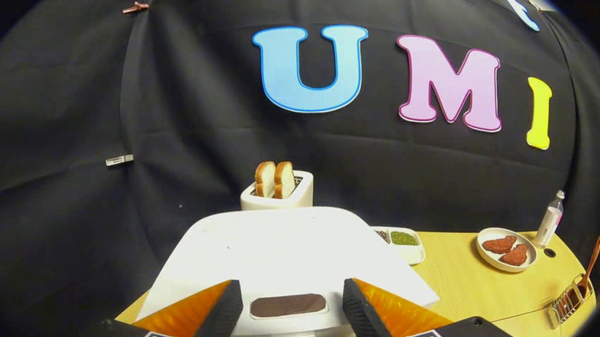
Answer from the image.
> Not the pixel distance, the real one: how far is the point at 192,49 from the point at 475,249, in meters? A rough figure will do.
about 1.11 m
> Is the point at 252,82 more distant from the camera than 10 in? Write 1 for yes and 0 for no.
1
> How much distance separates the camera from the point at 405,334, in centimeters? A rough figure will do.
about 7 cm
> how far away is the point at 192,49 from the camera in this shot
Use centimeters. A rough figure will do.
about 61 cm
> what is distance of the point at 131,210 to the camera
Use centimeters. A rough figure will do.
about 67 cm
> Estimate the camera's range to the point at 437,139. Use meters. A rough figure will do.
about 0.58 m
